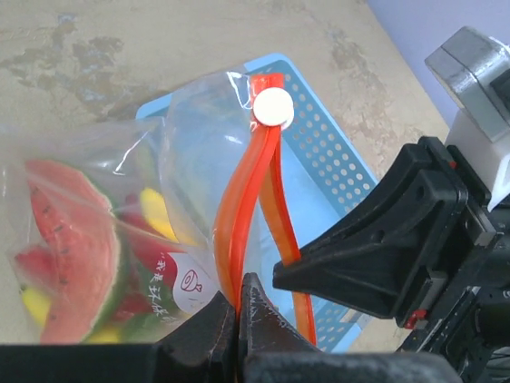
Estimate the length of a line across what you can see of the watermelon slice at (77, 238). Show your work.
Physical size ≈ 13.2 cm
Opposite edges: (71, 167), (86, 337)
Size in the image = √((86 − 71)² + (337 − 167)²) = 171 px
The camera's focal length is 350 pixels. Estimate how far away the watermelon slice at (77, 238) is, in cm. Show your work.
Distance from the camera = focal length × physical size ÷ size in the image = 350 × 13.2 ÷ 171 = 27.0 cm
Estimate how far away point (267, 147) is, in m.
0.124
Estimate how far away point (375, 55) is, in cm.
64.4
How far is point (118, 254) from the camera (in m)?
0.246
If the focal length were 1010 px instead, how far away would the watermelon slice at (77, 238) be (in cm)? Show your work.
Distance from the camera = focal length × physical size ÷ size in the image = 1010 × 13.2 ÷ 171 = 78.0 cm
